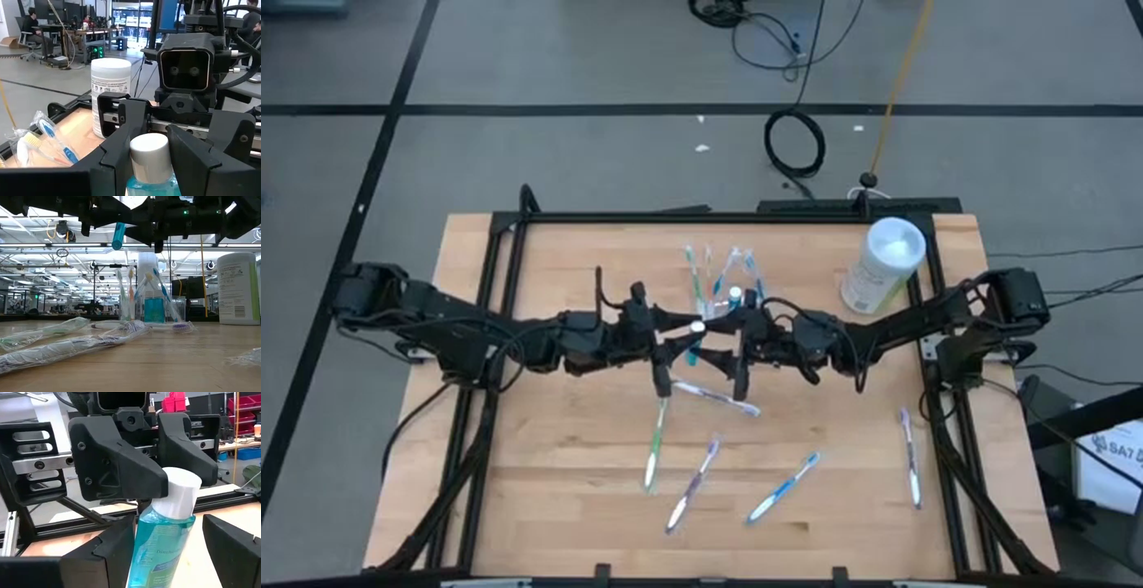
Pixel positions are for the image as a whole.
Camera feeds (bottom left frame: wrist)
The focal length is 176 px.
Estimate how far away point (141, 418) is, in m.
0.151
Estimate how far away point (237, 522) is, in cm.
47.4
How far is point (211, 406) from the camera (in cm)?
435.7
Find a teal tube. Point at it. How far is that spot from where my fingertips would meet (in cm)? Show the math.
Where the fingertips would meet: at (169, 520), depth ≈ 10.9 cm
Teal tube: at (159, 550), depth ≈ 9.6 cm
Ahead = object depth − fingertip depth = 9.6 − 10.9 = -1.3 cm
Right of the fingertips ≈ -0.6 cm
Down from the fingertips ≈ 1.4 cm
Total distance = √(ahead² + right² + down²) = √((-1.3)² + (-0.6)² + 1.4²) = 2.0 cm
